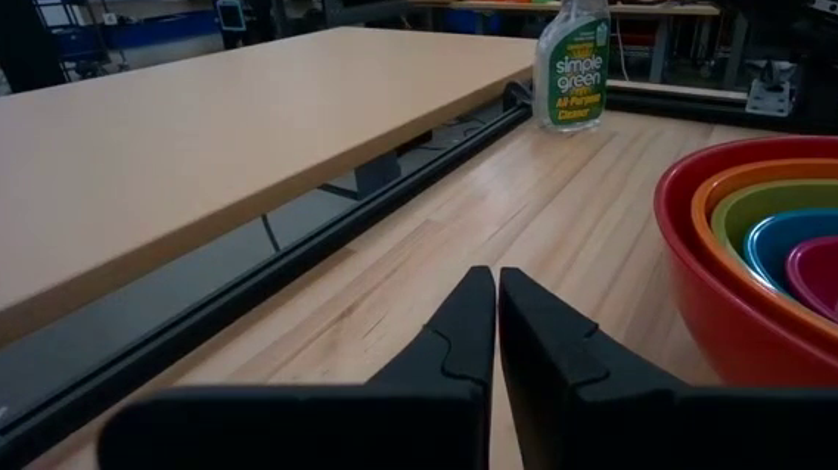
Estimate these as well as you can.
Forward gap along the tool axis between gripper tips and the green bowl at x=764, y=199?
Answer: The green bowl at x=764, y=199 is 19.7 centimeters ahead.
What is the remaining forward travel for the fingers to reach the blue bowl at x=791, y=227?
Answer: I'd say 18.1 centimeters.
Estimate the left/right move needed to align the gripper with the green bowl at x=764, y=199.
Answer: For the green bowl at x=764, y=199: 18.6 centimeters to the right.
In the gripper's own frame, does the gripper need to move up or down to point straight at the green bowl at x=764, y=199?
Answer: For pointing at the green bowl at x=764, y=199, the required vertical shift in the end effector's frame is down.
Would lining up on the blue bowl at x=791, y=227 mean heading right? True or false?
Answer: true
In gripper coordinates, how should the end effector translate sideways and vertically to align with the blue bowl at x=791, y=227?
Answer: The alignment correction needed for the blue bowl at x=791, y=227 in the gripper's own frame is 19.6 centimeters to the right and 5.7 centimeters down.
